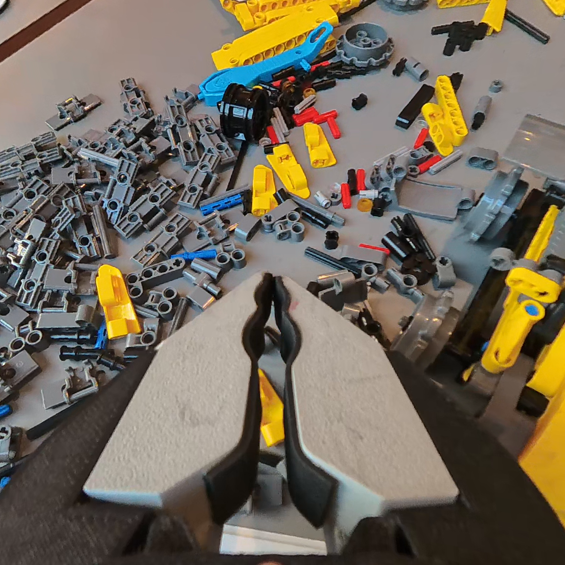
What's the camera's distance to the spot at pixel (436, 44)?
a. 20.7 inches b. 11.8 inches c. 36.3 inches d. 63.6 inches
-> b
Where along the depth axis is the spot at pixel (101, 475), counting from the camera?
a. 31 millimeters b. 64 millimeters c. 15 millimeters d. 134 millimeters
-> b
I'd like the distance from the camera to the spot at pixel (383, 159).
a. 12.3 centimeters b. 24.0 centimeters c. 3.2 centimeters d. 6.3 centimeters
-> b
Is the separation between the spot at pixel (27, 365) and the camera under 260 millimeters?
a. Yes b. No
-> a
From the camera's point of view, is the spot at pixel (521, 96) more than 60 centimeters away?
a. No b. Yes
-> a
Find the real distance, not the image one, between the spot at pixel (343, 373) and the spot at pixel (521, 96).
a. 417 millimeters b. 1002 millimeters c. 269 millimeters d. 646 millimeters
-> c
